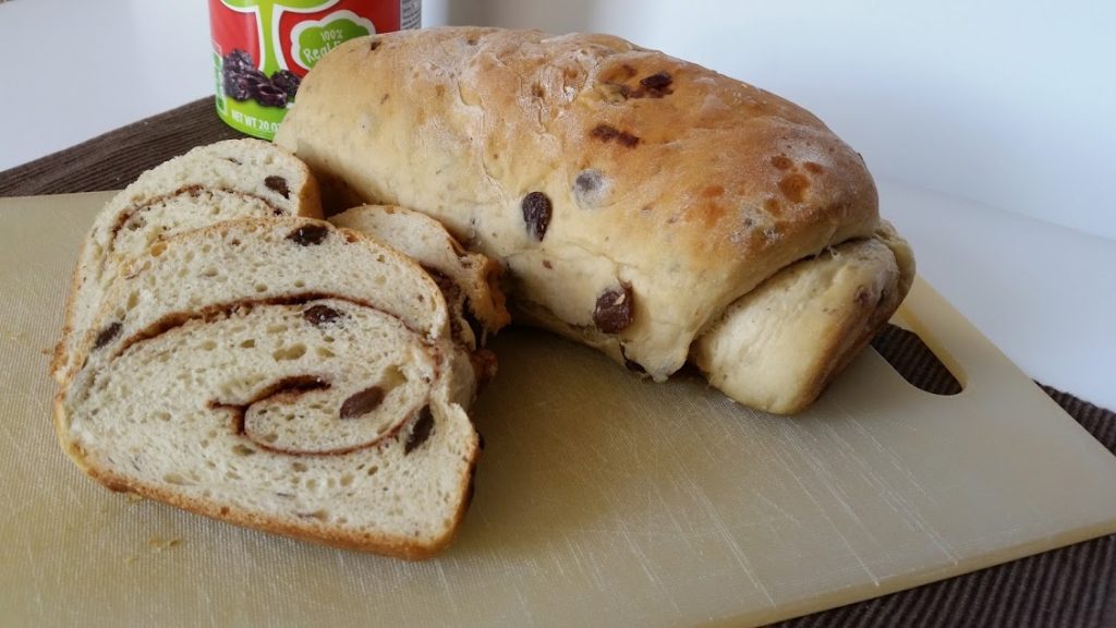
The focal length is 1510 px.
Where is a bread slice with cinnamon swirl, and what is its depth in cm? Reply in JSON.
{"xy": [279, 386], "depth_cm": 39.5}
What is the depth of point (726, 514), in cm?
39.7
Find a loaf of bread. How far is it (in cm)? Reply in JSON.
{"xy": [615, 193], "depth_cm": 41.7}
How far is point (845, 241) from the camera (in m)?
0.422
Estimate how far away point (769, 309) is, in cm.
41.0
